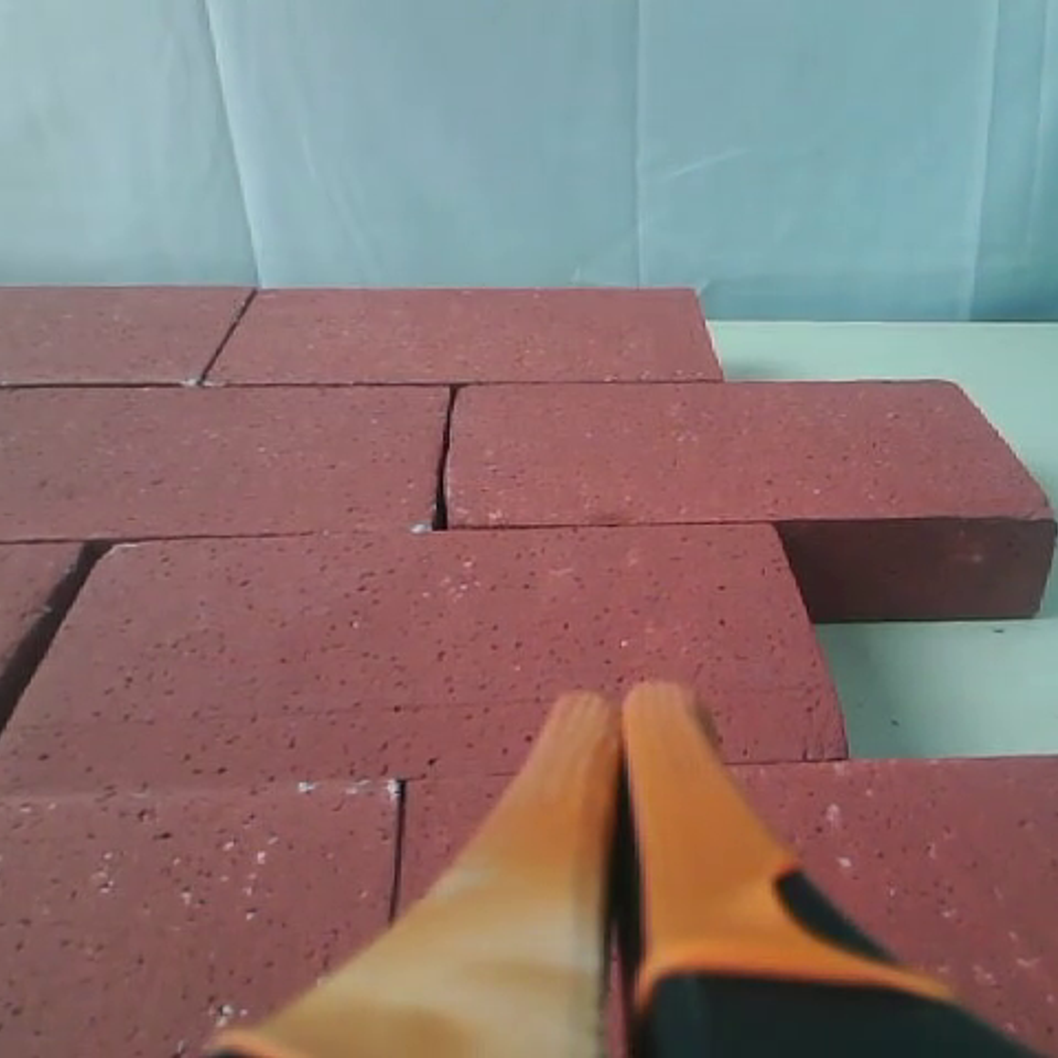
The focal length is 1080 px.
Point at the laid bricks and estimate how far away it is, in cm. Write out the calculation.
Location: (457, 642)
Edge pixels: (37, 671), (814, 636)
Size in the image = √((814 − 37)² + (671 − 636)²) = 778 px
Real size ≈ 23.4 cm
Distance = focal length × real size ÷ size in the image = 1080 × 23.4 ÷ 778 = 32.5 cm
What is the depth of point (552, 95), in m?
0.643
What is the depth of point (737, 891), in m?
0.078
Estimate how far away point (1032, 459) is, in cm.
54.9
